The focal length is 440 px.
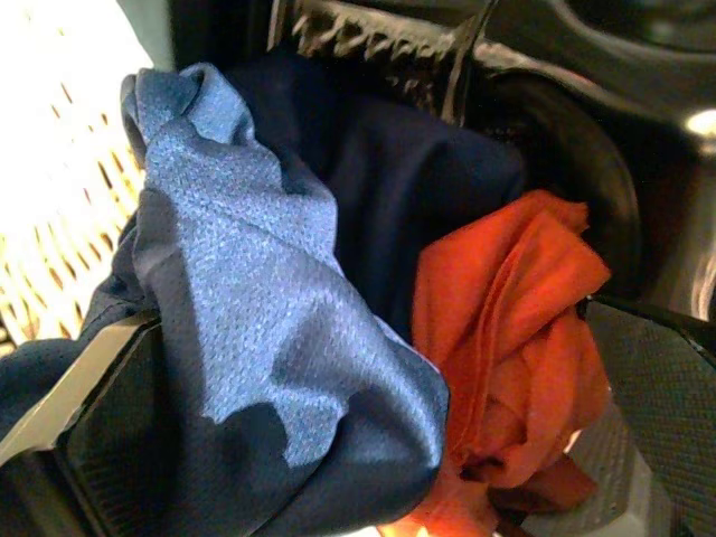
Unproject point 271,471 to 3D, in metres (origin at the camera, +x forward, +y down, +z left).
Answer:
(0.082, 0.038, 0.016)

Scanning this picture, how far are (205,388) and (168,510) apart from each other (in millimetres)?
22

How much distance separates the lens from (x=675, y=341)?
0.07m

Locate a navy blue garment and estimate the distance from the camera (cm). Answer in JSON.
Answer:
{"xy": [256, 291], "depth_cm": 8.0}

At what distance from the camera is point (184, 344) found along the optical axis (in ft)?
0.26

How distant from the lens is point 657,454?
0.08 metres

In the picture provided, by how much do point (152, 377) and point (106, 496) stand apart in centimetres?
2.2

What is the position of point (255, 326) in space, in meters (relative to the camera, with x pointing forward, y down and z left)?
(0.079, 0.011, 0.018)

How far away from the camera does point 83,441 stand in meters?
0.06

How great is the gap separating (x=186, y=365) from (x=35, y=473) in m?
0.03

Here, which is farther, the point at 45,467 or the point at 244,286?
the point at 244,286

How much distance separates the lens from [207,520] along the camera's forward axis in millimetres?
78

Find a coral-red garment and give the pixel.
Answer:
(503,324)

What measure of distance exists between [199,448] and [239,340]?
21 millimetres

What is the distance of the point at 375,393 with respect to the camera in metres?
0.09

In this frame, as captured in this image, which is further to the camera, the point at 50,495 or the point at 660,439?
the point at 660,439

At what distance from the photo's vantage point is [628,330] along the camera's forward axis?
88 mm

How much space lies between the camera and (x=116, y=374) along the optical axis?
0.243ft
